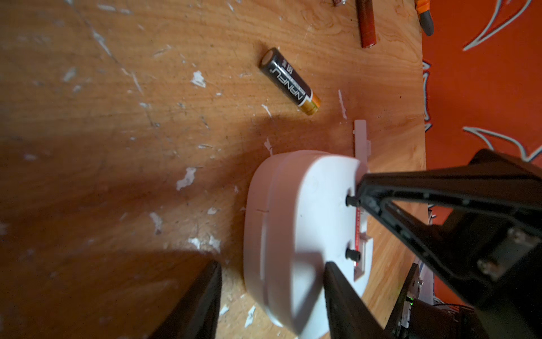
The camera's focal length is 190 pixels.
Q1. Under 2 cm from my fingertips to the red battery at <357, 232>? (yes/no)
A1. No

